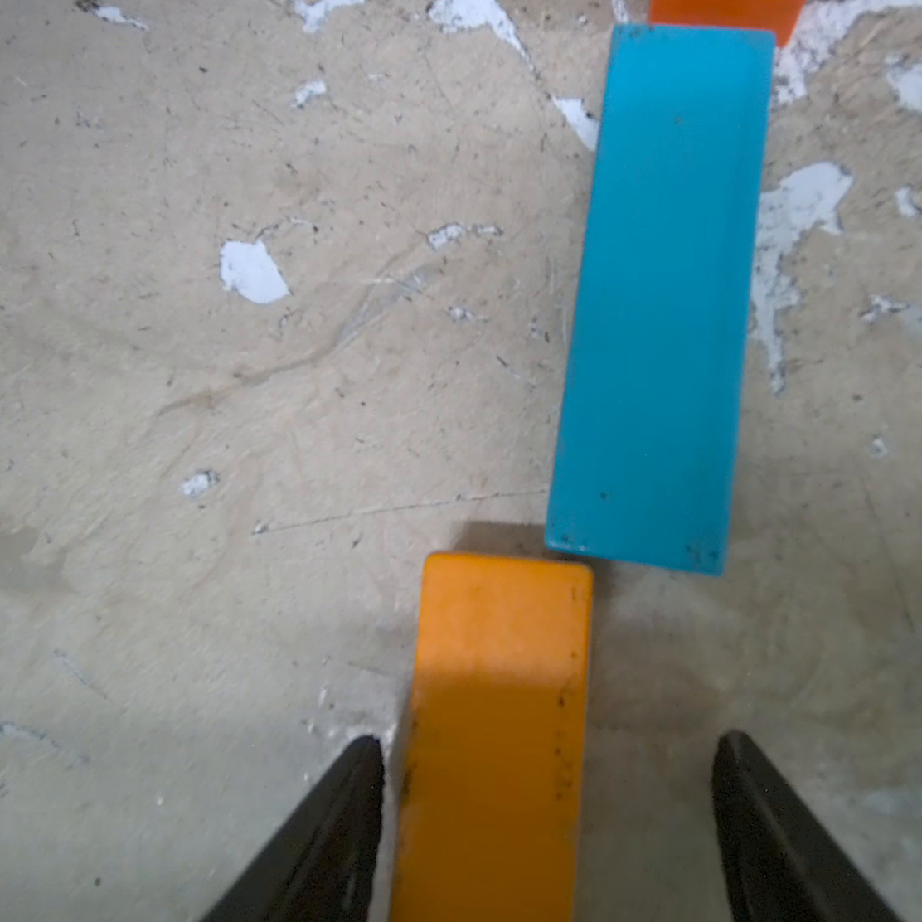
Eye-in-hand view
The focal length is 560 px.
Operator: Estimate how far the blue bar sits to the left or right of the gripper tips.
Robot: Right: 20 millimetres.
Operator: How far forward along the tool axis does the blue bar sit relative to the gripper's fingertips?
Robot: 33 millimetres.
